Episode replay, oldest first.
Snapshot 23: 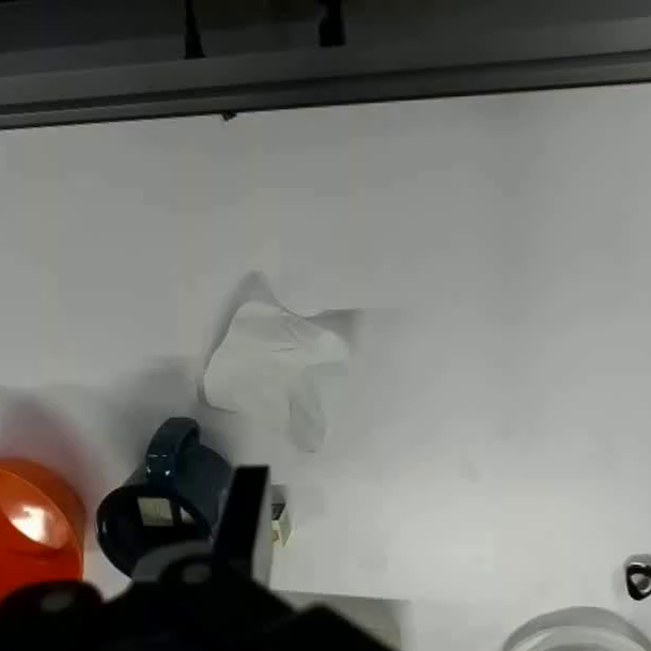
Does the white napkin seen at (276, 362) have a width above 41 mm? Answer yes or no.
yes
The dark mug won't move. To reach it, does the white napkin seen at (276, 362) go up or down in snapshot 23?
down
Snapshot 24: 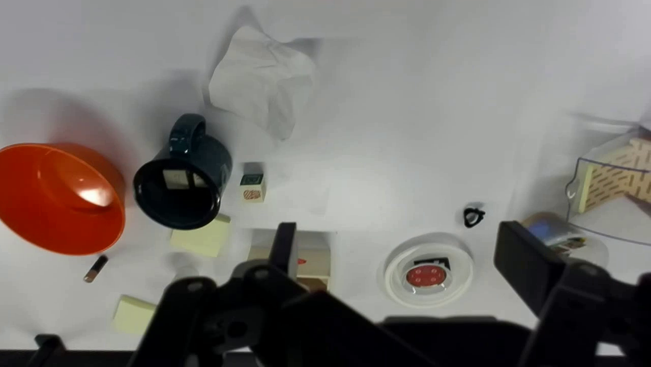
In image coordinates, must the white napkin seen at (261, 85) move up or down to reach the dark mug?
down
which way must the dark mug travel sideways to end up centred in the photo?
right
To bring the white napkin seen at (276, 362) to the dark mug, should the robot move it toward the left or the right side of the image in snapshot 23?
left
